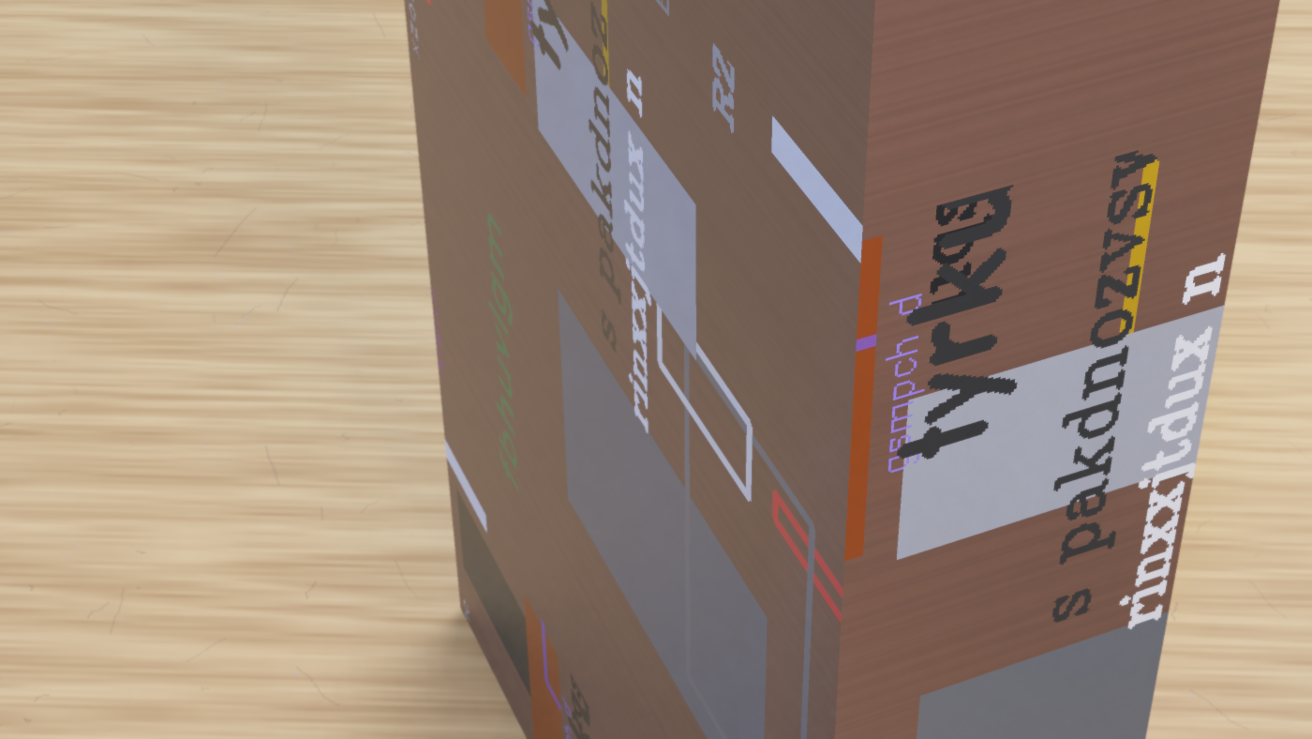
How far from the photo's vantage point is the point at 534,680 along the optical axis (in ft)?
1.727

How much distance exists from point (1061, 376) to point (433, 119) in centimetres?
19.1

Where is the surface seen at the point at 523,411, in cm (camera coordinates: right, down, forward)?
(-2.6, 0.8, 47.0)

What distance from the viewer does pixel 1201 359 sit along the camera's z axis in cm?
32.9

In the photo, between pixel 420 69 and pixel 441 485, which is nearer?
pixel 420 69

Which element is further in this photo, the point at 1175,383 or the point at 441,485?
the point at 441,485

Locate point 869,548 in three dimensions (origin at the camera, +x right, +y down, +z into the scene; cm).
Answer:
(2.9, 2.4, 32.5)

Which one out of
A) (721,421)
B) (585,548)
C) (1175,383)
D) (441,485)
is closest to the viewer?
(1175,383)

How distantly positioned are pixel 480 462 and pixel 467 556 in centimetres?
4.7

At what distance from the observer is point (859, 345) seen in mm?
300

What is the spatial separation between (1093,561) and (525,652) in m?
0.205

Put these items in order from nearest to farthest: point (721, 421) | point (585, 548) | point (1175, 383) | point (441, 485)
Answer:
point (1175, 383)
point (721, 421)
point (585, 548)
point (441, 485)

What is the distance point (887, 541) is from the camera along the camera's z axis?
32.6 centimetres

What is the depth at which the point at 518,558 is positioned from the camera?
20.04 inches

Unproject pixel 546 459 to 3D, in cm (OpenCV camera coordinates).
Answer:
(-2.1, 1.7, 46.3)

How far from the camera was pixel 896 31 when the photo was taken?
10.68 inches

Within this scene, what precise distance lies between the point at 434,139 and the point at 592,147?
10.4 cm

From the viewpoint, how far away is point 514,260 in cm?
44.6

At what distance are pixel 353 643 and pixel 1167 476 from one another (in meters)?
0.279

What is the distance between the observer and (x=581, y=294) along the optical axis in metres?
0.410

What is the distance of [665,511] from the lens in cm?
39.7

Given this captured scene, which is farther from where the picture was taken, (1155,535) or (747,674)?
(747,674)

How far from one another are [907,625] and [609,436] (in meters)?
0.093
